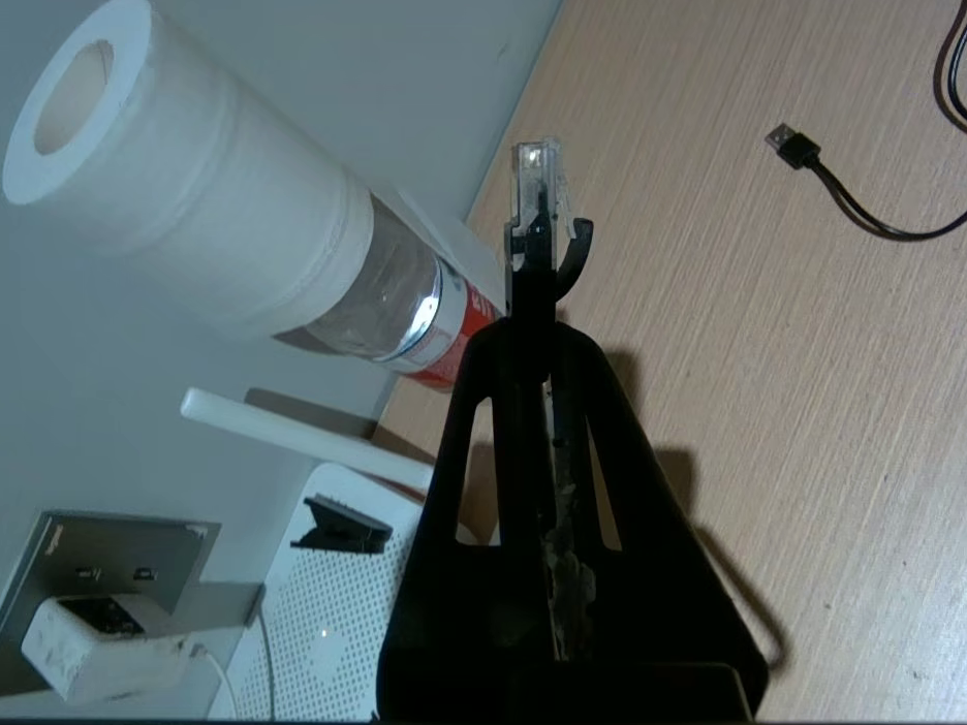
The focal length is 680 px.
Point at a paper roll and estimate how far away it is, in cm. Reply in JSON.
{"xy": [157, 155], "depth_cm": 20.1}
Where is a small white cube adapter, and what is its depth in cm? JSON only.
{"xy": [106, 651], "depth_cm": 30.0}
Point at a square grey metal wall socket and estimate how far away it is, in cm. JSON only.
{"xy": [93, 553], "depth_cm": 33.3}
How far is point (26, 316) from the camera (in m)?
0.287
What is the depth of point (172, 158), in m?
0.204
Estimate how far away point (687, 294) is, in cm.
40.0
